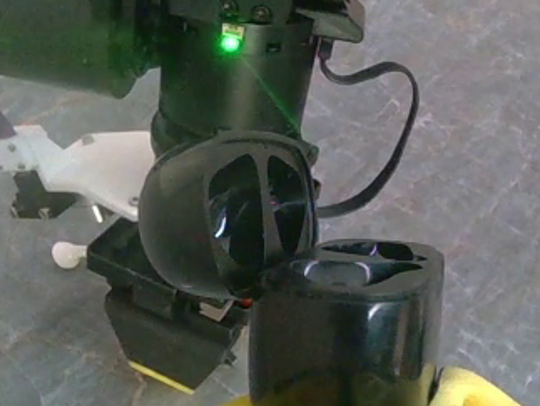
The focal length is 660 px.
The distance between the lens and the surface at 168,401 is 33.8 cm.
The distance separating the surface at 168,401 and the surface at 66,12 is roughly 20.2 cm.
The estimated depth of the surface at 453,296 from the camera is 42.0 cm.
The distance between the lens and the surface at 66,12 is 21.9 cm.
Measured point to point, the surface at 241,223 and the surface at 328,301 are 1.5 cm apart.
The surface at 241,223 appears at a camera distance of 7.5 cm.
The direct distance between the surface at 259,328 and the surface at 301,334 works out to 0.6 cm.
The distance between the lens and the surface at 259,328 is 7.0 cm.
